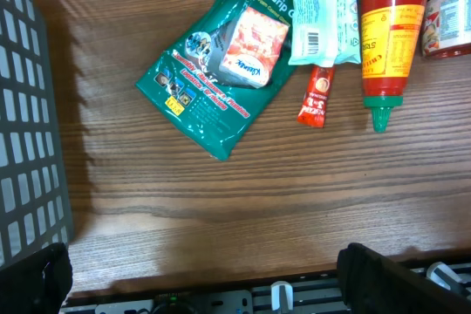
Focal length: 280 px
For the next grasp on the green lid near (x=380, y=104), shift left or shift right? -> right
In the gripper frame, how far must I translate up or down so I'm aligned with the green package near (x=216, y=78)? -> up 1.1 cm
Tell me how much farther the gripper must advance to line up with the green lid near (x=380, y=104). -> about 24.7 cm
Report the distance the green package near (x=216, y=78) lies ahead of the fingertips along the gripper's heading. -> about 26.5 cm
